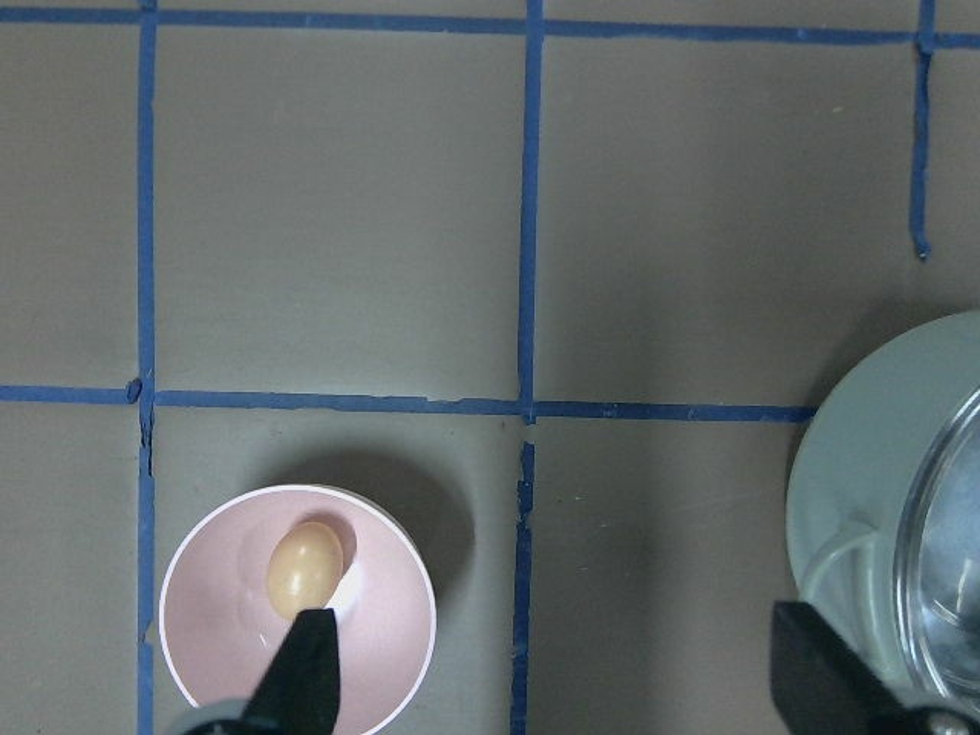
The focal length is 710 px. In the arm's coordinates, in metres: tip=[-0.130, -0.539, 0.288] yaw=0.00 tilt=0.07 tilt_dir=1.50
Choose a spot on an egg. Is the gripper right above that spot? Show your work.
Egg: at (303, 574)
Where the gripper would land: (512, 443)
Gap right in the picture ≈ -0.125 m
Gap up in the picture ≈ -0.072 m
Picture right, in the arm's axes = (cos(yaw), sin(yaw)) = (cos(0.00), sin(0.00)) = (1.000, 0.000)
Picture up, in the arm's axes = (-sin(yaw), cos(yaw)) = (0.000, 1.000)
Move = gap right · picture right + gap up · picture up = -0.125 · (1.000, 0.000) + (-0.072) · (0.000, 1.000) = (-0.125, -0.072) m
Goal = tip + move = (-0.130, -0.539) + (-0.125, -0.072) = (-0.255, -0.611) m
Distance to move = √((-0.125)² + (-0.072)²) = 0.144 m
Lined up (within 0.02 m)? 0.144 ≥ 0.02, so no
